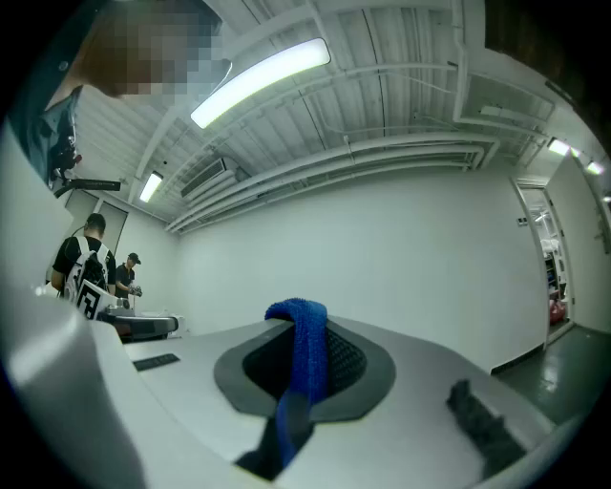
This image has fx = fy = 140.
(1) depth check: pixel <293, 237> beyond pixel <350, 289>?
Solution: Yes
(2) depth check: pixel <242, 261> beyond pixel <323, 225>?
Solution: Yes
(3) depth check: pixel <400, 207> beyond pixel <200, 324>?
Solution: No
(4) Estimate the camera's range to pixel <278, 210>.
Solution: 1.95 m
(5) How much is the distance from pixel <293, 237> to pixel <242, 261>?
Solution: 0.84 m
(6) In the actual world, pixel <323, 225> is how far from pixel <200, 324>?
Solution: 2.57 m
